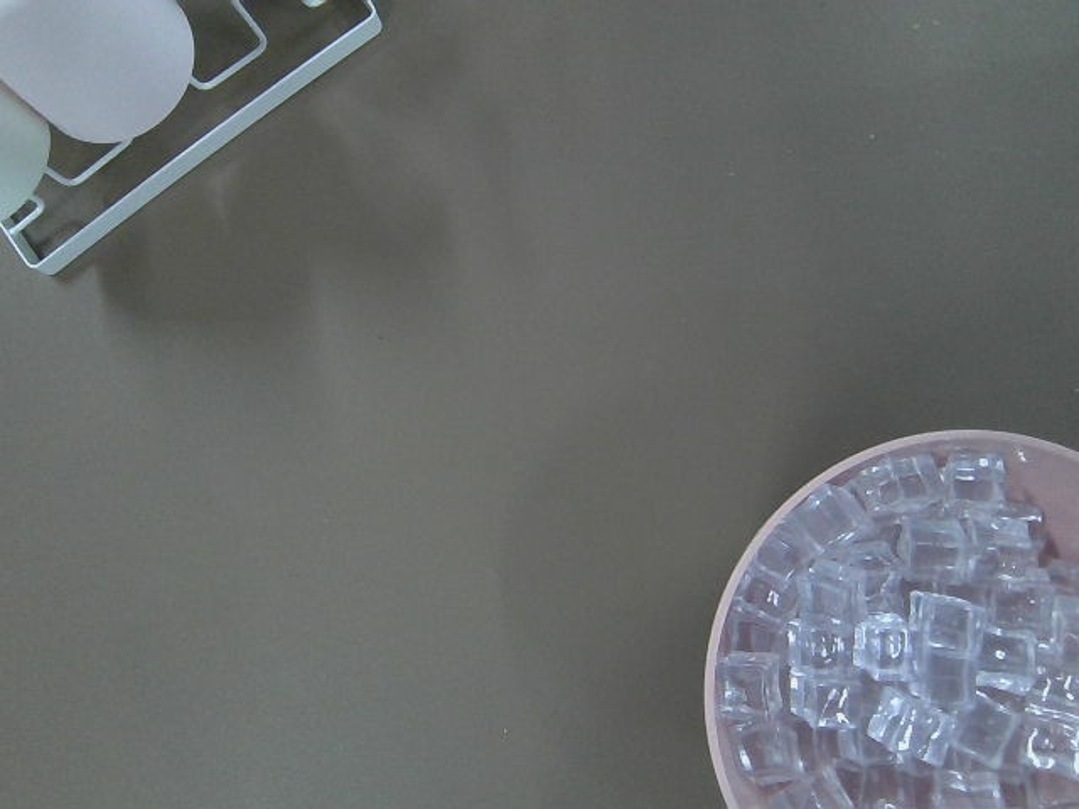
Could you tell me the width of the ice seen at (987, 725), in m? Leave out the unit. 0.022
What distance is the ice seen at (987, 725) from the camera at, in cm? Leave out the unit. 32.1
